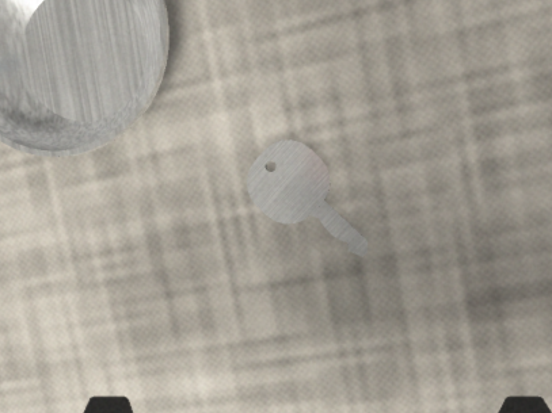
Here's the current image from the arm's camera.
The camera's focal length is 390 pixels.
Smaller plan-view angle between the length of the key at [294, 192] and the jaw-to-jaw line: 43 degrees
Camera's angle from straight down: 9 degrees
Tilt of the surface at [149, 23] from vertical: 52 degrees
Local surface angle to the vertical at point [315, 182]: 90 degrees
